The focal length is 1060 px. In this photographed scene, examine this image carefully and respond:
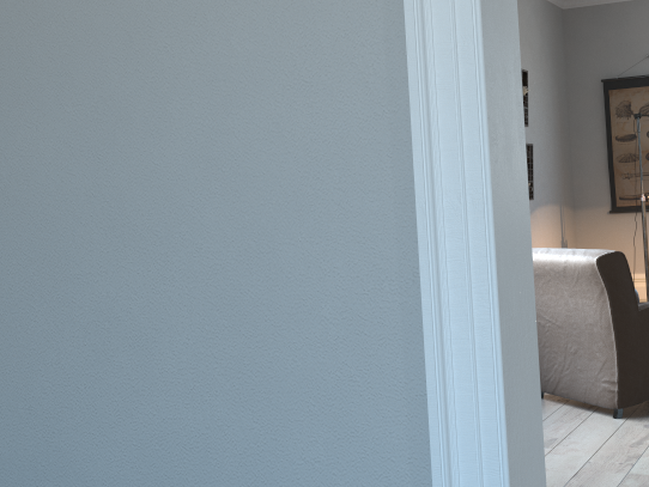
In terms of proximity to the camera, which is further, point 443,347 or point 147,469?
point 147,469

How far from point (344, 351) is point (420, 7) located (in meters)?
0.65

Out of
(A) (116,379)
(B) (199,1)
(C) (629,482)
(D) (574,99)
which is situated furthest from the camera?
(D) (574,99)

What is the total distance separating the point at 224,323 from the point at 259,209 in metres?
0.24

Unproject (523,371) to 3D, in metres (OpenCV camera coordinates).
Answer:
(0.37, 0.24, 1.95)

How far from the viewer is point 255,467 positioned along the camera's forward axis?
2098mm

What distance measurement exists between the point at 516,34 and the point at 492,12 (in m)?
0.14

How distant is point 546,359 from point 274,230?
3.70 m

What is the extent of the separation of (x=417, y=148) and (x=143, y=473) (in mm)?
905

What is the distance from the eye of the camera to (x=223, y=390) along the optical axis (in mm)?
2121

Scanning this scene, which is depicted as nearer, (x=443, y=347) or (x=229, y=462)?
(x=443, y=347)

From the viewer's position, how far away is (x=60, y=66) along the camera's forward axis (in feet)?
7.42

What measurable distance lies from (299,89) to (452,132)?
327mm

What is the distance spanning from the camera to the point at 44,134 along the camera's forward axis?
7.52 feet

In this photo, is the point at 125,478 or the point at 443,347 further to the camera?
the point at 125,478

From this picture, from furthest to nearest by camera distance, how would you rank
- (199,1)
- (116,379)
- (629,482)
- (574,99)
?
(574,99)
(629,482)
(116,379)
(199,1)

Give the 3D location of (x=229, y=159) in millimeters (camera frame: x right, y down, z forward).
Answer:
(-185, -164, 2085)

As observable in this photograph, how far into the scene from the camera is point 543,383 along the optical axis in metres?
5.51

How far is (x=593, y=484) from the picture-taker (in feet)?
12.9

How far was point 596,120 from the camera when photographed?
29.1ft

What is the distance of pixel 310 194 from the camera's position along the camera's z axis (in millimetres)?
2008

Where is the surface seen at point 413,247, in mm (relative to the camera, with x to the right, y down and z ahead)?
(162, 6, 1917)

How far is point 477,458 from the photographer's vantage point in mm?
1866
